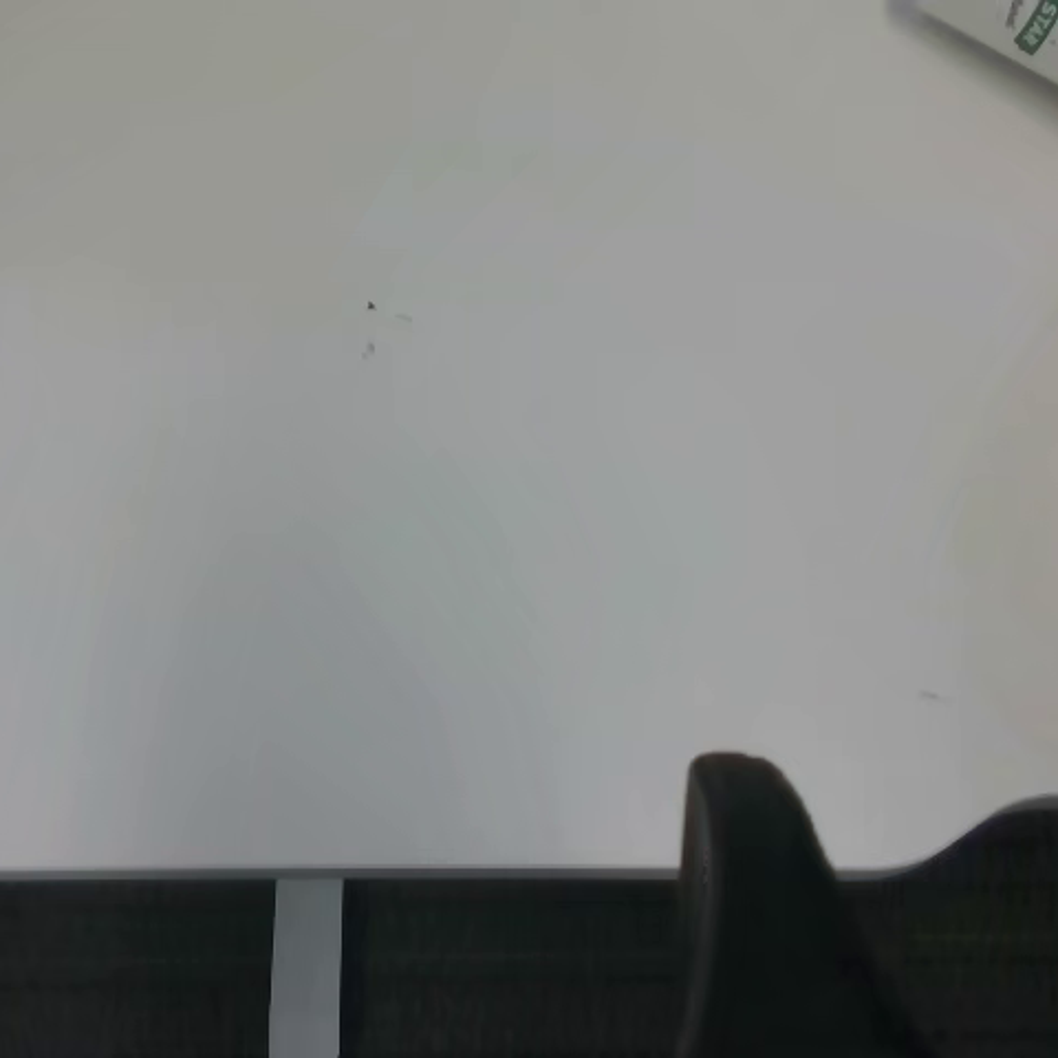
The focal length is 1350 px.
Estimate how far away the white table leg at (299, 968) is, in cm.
127.1
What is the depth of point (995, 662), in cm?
50.5
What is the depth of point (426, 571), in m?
0.527
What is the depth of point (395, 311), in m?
0.580
